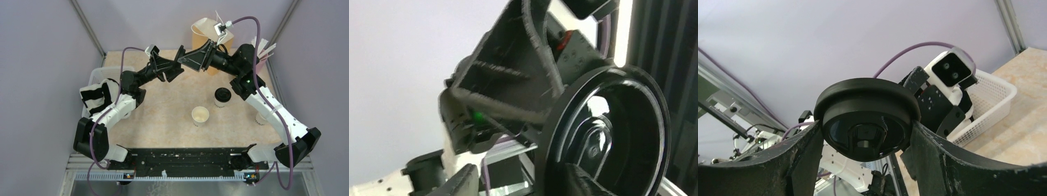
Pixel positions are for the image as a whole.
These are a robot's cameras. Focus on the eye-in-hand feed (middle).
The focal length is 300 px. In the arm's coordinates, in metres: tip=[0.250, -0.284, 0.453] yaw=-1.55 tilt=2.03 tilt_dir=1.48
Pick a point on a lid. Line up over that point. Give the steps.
Lid: at (606, 146)
Going straight down, the gripper lands at: (520, 171)
Gap right in the image ≈ 0.003 m
Gap up in the image ≈ 0.009 m
Image right, in the arm's axes = (cos(yaw), sin(yaw)) = (cos(-1.55), sin(-1.55)) = (0.021, -1.000)
Image up, in the arm's axes = (-sin(yaw), cos(yaw)) = (1.000, 0.021)
Move = gap right × image right + gap up × image up = 0.003 × (0.021, -1.000) + 0.009 × (1.000, 0.021) = (0.009, -0.003) m
Target = tip + move = (0.250, -0.284) + (0.009, -0.003) = (0.259, -0.287) m
Length of the move = √(0.009² + (-0.003)²) = 0.009 m
Already lined up (within 0.02 m)? 0.009 < 0.02, so yes
